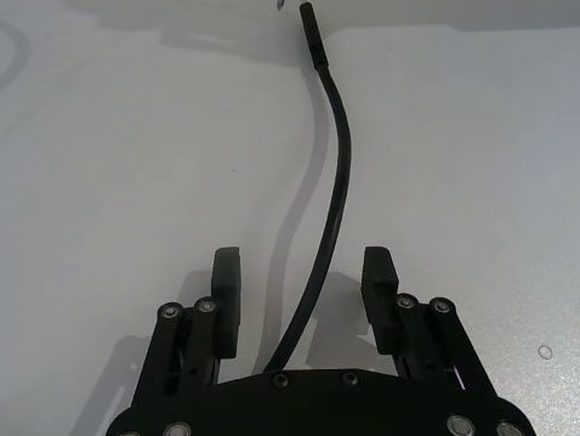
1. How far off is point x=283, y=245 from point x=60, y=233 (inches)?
3.6 inches or so.
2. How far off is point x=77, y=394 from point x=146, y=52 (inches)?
6.6 inches or so.
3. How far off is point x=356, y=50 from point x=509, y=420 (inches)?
7.8 inches or so.
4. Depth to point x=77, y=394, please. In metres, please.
I'd say 0.165 metres.
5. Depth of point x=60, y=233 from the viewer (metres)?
The camera is 0.195 metres from point x=60, y=233.
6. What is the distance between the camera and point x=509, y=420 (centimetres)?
Estimated at 10.6 centimetres.
